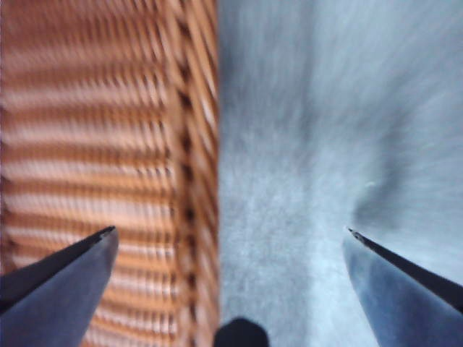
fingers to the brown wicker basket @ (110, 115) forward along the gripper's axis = 50 millimeters
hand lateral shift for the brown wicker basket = 64 millimeters left
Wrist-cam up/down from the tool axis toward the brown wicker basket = up
